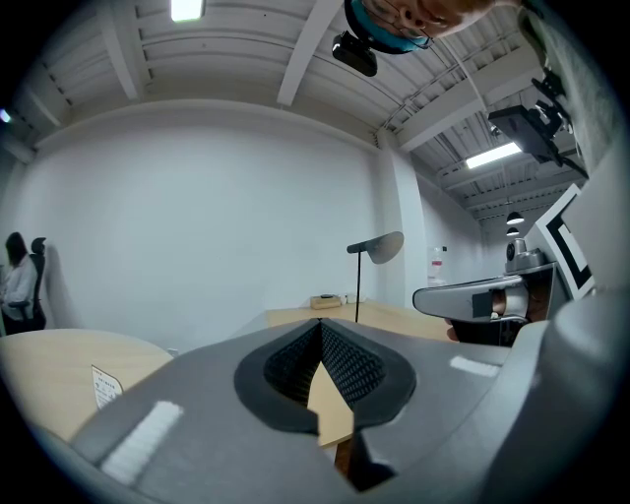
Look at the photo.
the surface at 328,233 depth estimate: 5 feet
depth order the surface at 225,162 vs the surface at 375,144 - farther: The surface at 375,144
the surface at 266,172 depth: 4 feet
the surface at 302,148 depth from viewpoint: 4 feet
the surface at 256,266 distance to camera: 4 feet
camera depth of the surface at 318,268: 4 feet
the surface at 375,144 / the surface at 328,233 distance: 5 feet
